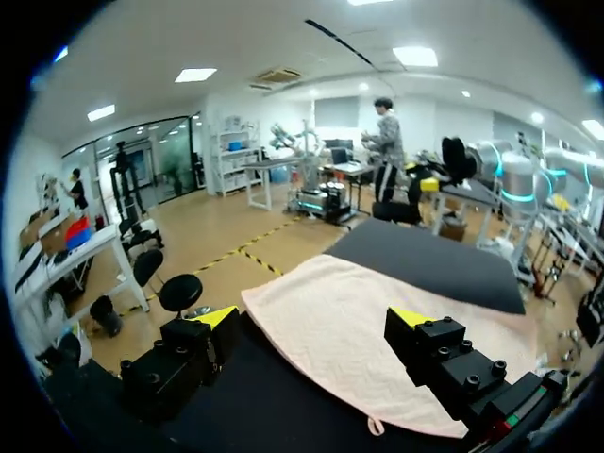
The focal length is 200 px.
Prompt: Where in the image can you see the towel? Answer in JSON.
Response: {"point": [349, 330]}

